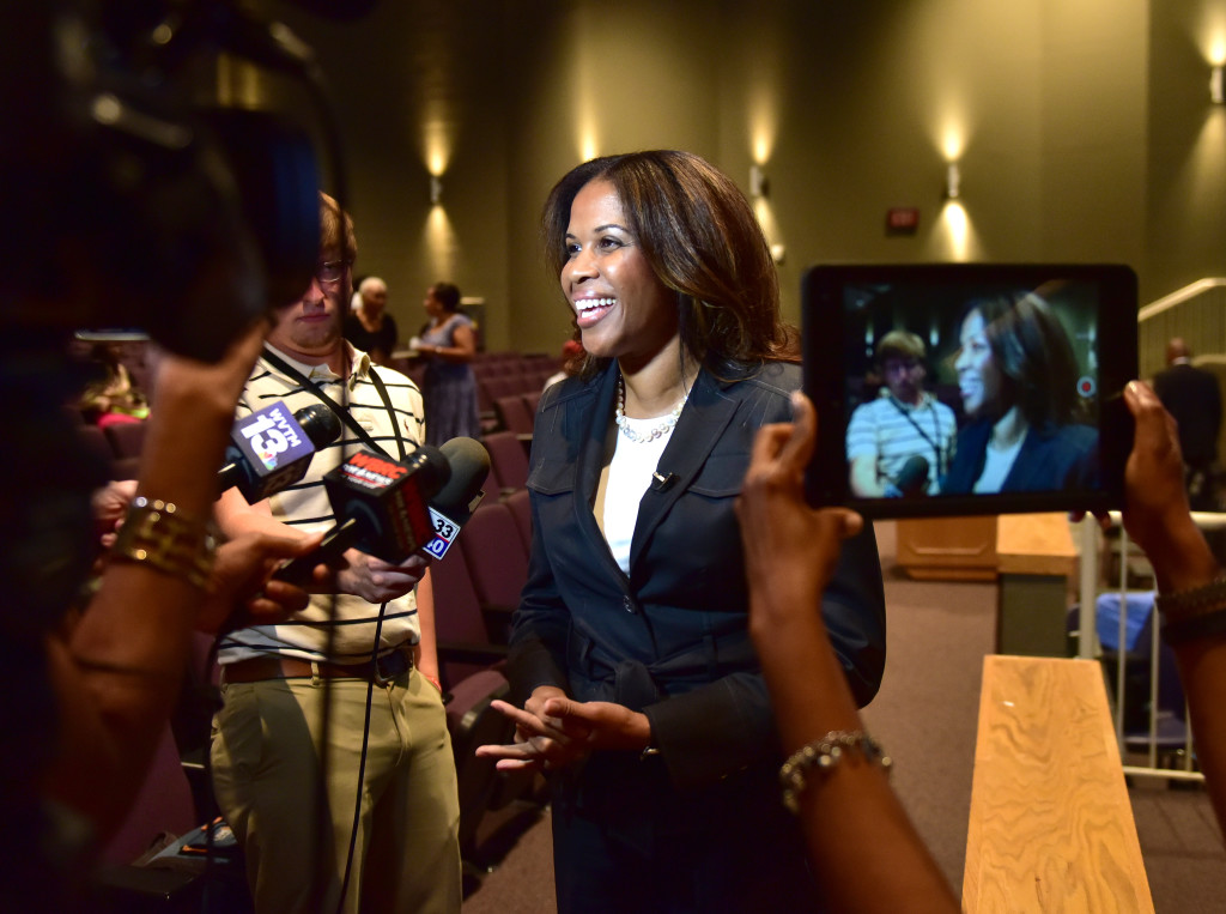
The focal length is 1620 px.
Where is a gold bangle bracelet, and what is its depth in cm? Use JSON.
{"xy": [165, 542], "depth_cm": 97.2}
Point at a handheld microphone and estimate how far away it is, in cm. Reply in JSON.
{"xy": [376, 509], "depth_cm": 126.1}
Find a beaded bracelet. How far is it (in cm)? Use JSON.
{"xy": [825, 761], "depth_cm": 103.1}
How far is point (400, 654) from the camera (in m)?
1.840
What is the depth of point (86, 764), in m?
0.912
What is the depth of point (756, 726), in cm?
149.4
